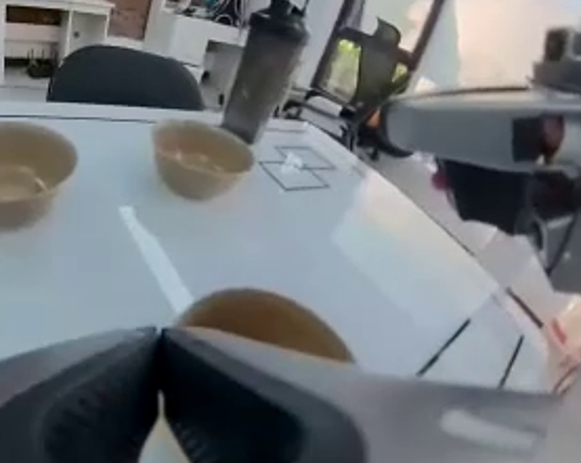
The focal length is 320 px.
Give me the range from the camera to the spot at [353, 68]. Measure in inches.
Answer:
128.5 in.
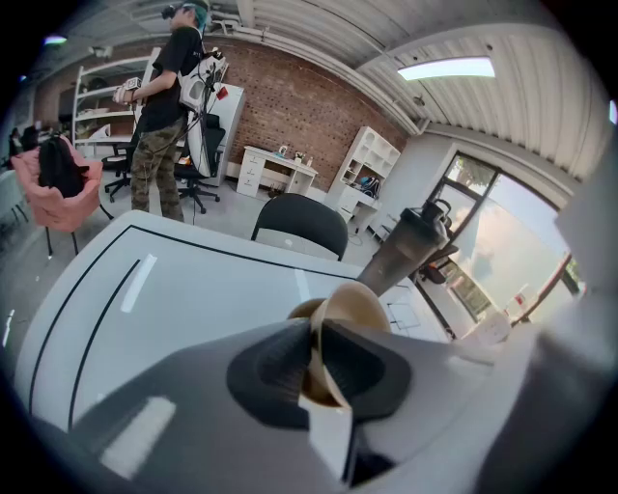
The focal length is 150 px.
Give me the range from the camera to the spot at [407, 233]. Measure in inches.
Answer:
8.2 in.
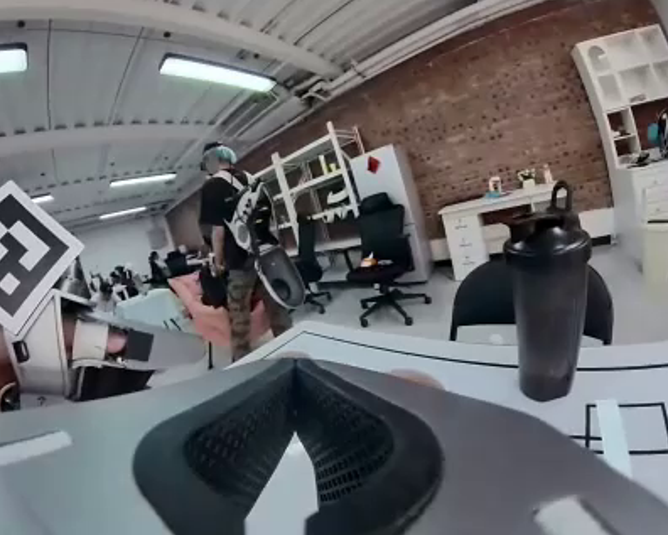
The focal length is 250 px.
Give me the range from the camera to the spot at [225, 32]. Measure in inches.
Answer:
55.7 in.
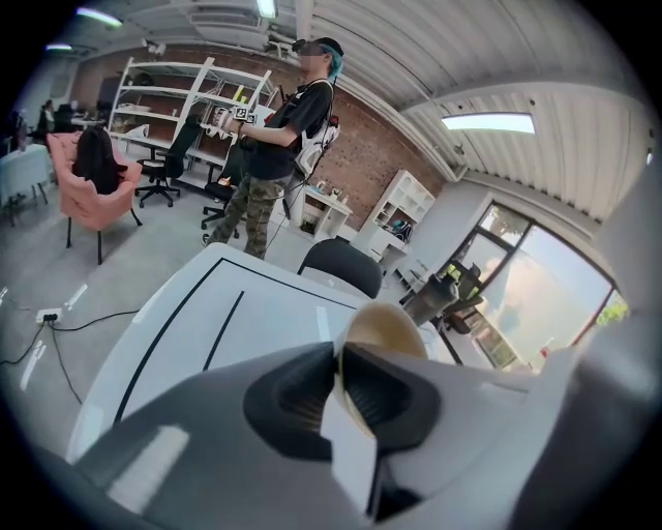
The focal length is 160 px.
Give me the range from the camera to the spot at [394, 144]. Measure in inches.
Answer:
96.1 in.
